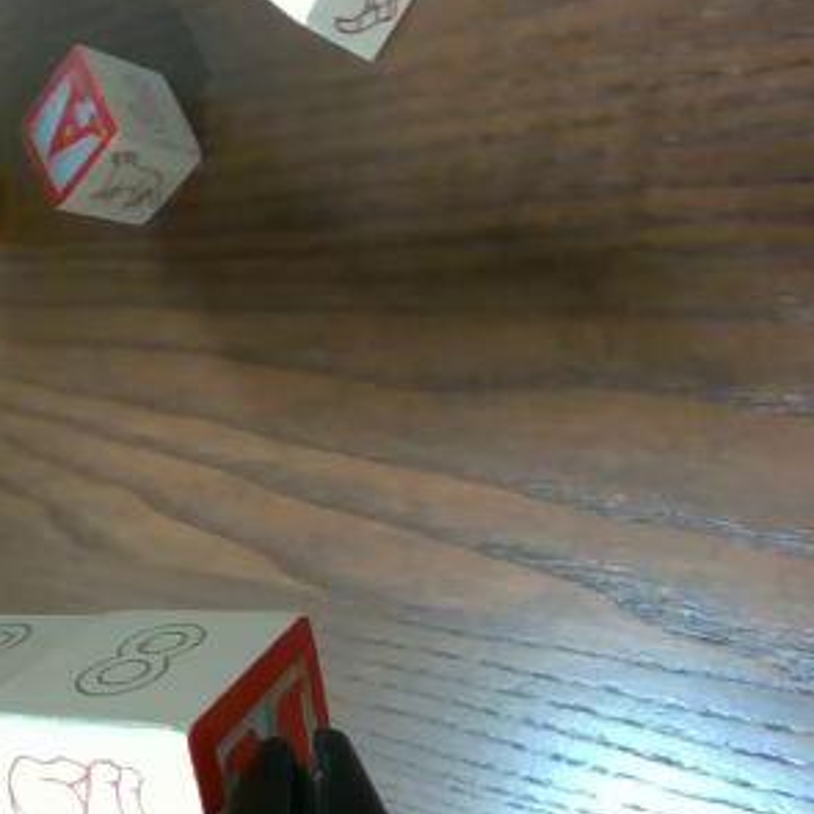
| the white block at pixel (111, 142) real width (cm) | 4.0 |
